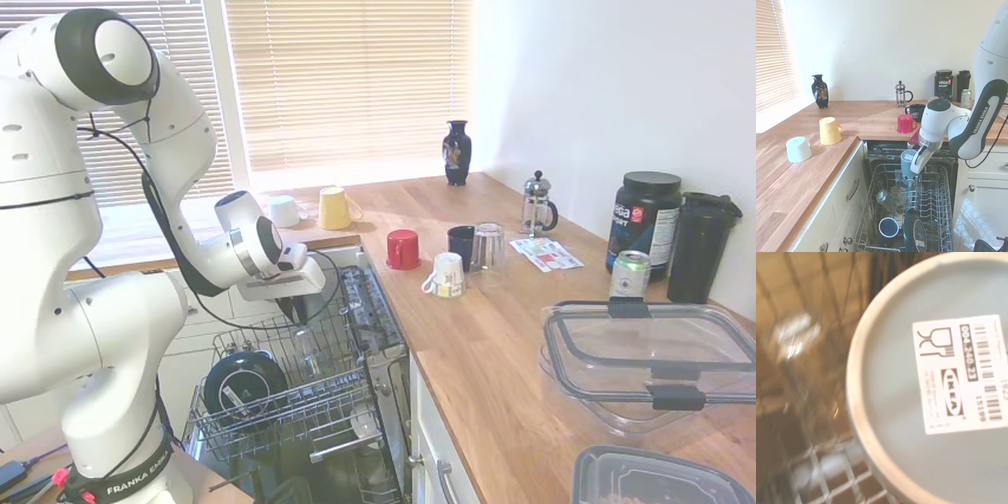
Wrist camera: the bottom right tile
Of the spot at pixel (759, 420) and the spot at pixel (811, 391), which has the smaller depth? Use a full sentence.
Looking at the spot at pixel (759, 420) and the spot at pixel (811, 391), the camera sits closer to the spot at pixel (811, 391).
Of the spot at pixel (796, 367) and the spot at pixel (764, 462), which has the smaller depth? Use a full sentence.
Looking at the spot at pixel (796, 367) and the spot at pixel (764, 462), the camera sits closer to the spot at pixel (796, 367).
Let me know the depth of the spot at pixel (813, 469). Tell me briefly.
The spot at pixel (813, 469) sits 38.9 centimetres from the camera.
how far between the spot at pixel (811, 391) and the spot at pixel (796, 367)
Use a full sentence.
The actual distance between the spot at pixel (811, 391) and the spot at pixel (796, 367) is close to 3.1 centimetres.
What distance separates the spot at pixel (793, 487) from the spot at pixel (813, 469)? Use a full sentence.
Measured in 3D, the distance from the spot at pixel (793, 487) to the spot at pixel (813, 469) is 2.9 centimetres.
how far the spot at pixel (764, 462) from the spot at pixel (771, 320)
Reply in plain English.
Straight-line distance, the spot at pixel (764, 462) to the spot at pixel (771, 320): 17.1 centimetres.
